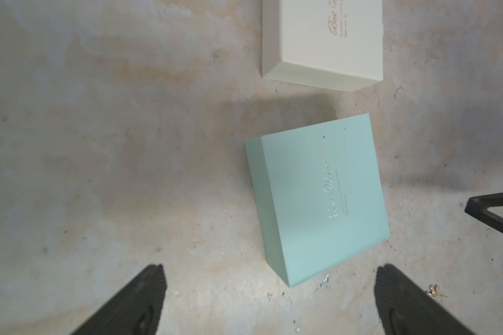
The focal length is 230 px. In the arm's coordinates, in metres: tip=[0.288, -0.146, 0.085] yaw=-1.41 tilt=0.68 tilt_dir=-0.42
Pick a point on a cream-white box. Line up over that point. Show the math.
Cream-white box: pixel (323, 28)
Spot straight below the gripper: (220, 226)
Error right in the picture: about 0.063 m
Error up in the picture: about 0.131 m
Picture right, in the arm's axes = (cos(yaw), sin(yaw)) = (cos(-1.41), sin(-1.41)) = (0.160, -0.987)
Picture up, in the arm's axes = (-sin(yaw), cos(yaw)) = (0.987, 0.160)
Move = error right * picture right + error up * picture up = 0.063 * (0.160, -0.987) + 0.131 * (0.987, 0.160) = (0.139, -0.041) m
New position = tip + move = (0.288, -0.146) + (0.139, -0.041) = (0.427, -0.187) m
Distance to move = sqrt(0.139^2 + (-0.041)^2) = 0.145 m
Already lined up (within 0.02 m)? 0.145 >= 0.02, so no
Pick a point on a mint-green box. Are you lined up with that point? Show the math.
Mint-green box: pixel (314, 169)
Spot straight below the gripper: (220, 226)
Error right in the picture: about 0.055 m
Error up in the picture: about 0.037 m
Picture right, in the arm's axes = (cos(yaw), sin(yaw)) = (cos(-1.41), sin(-1.41)) = (0.160, -0.987)
Picture up, in the arm's axes = (-sin(yaw), cos(yaw)) = (0.987, 0.160)
Move = error right * picture right + error up * picture up = 0.055 * (0.160, -0.987) + 0.037 * (0.987, 0.160) = (0.045, -0.048) m
New position = tip + move = (0.288, -0.146) + (0.045, -0.048) = (0.333, -0.194) m
Distance to move = sqrt(0.045^2 + (-0.048)^2) = 0.066 m
Lined up (within 0.02 m)? 0.066 >= 0.02, so no
